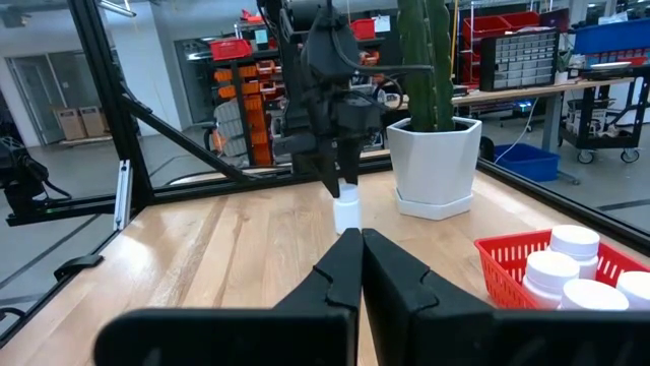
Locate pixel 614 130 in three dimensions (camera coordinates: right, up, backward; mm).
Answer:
(2560, 476, -2884)

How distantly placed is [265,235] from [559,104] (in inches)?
124.29

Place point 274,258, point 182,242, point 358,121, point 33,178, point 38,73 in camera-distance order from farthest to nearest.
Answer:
point 38,73, point 33,178, point 182,242, point 274,258, point 358,121

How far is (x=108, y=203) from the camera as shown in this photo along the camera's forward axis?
2.376 ft

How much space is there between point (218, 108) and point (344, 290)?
9.686ft

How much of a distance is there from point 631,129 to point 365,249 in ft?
12.656

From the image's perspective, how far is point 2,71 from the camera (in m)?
4.392

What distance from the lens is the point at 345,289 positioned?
64 millimetres

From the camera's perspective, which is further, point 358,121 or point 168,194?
point 168,194

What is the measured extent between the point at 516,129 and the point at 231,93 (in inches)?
117.89

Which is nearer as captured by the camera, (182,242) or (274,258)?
(274,258)

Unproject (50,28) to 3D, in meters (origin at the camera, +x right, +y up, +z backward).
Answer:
(-3.690, 2.080, -4.365)

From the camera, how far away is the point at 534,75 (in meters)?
2.438

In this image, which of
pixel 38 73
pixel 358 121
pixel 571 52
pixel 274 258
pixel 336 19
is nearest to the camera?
pixel 336 19

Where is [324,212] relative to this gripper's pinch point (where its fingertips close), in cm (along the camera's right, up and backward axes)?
(-1.3, -3.2, -47.4)

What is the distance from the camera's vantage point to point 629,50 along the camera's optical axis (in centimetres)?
244.2

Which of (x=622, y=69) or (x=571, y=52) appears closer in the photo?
(x=622, y=69)

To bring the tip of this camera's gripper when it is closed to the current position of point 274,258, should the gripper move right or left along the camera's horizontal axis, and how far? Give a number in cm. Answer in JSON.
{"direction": "left", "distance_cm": 8.2}

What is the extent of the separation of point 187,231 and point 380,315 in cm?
56.0

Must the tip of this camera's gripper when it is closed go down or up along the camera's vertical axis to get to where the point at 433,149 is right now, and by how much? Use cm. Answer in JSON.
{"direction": "up", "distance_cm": 6.8}

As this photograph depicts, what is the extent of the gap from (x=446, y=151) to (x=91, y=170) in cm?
409.6

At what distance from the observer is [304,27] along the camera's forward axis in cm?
43.5

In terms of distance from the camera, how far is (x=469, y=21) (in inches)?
157.67

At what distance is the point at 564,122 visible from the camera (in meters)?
3.119

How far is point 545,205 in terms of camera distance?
508 millimetres

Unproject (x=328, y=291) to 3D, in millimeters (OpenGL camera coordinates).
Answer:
(1, -21, -63)

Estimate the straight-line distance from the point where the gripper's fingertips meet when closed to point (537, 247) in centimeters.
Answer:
29.4
